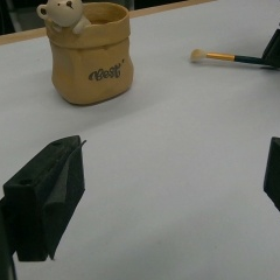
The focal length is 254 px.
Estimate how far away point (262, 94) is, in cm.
28.3
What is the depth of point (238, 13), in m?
0.484
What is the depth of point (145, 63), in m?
0.331
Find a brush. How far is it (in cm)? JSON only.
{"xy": [228, 56], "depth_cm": 31.8}
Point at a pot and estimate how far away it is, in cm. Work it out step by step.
Pixel: (93, 55)
Edges: (53, 54), (128, 49)
Span in pixels = √((128 − 53)² + (54 − 49)²) = 75 px
Actual span ≈ 7.1 cm
Distance from the camera = focal length × actual span ÷ span in pixels = 254 × 7.1 ÷ 75 = 24.0 cm
